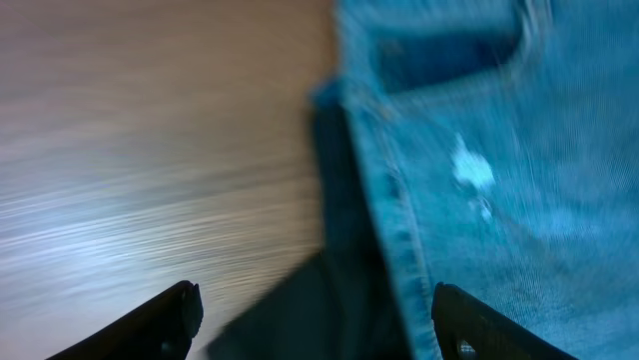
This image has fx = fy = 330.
d(the spot at (416, 269), the spot at (197, 343)) (inches):
5.5
spatial distance the spot at (487, 107) to the spot at (498, 328) (inches):
5.4
estimated depth of the spot at (498, 328) (inches):
2.6
the spot at (487, 107) camera depth (inches):
6.7
the spot at (241, 212) to the spot at (392, 33) dist (inches):
5.6
measured depth of the spot at (241, 212) (inches):
8.1
